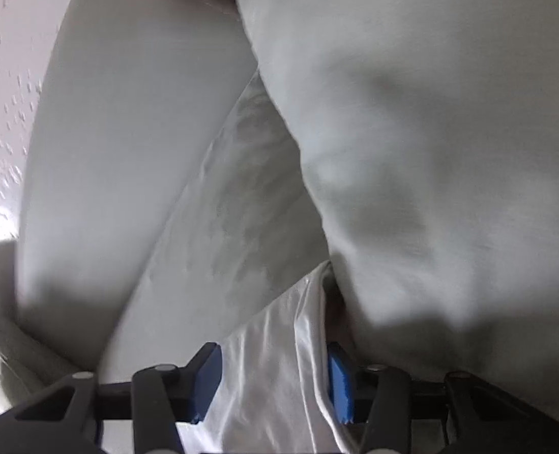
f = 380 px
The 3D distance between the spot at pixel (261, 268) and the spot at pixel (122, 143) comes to 275mm.
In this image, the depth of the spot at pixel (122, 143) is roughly 421mm.
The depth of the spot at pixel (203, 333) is 302mm.
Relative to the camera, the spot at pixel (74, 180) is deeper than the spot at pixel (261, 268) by 217mm.
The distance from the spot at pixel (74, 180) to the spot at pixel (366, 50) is 479mm.
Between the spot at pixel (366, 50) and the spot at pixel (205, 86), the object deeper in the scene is the spot at pixel (205, 86).
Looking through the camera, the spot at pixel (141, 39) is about 341mm away.
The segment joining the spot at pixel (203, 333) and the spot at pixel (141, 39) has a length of 299mm.
